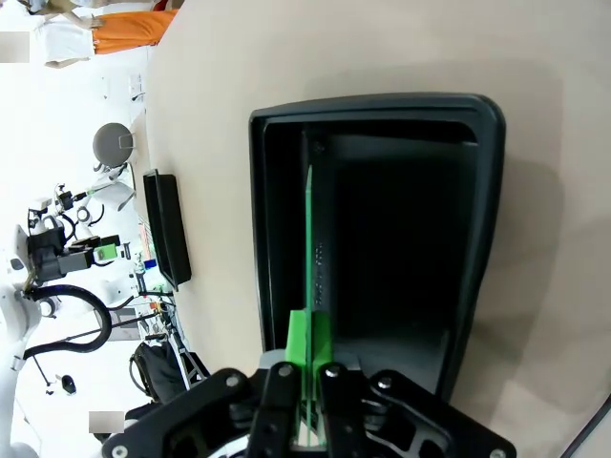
Order point (x=158, y=48) and point (x=135, y=39) by distance to the camera: which is closest?
Point (x=158, y=48).
Which is closer to the camera if you compare point (x=569, y=114) and point (x=73, y=65)?
Point (x=569, y=114).
Where along the depth axis is point (x=68, y=398), counting from the camera? Measure in m.
1.93 m.
please estimate depth for point (x=537, y=233)
Measure in m.
0.10 m.
Give me the range from the camera to point (x=76, y=442). Measure in m.
1.87 m.
Determine the distance from point (x=537, y=233) to point (x=68, y=398). Measure in m.
2.87 m.
